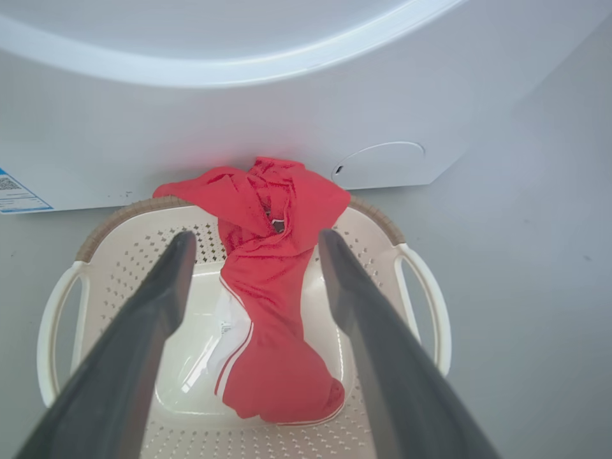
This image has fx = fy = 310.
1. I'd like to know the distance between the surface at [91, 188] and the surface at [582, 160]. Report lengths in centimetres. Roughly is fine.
80
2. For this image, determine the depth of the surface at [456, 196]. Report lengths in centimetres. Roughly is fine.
53
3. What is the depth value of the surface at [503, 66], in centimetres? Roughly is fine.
29
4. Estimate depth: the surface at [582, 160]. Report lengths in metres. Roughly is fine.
0.61
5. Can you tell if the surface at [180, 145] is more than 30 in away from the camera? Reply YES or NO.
NO
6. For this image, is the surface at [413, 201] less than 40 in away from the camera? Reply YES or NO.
YES
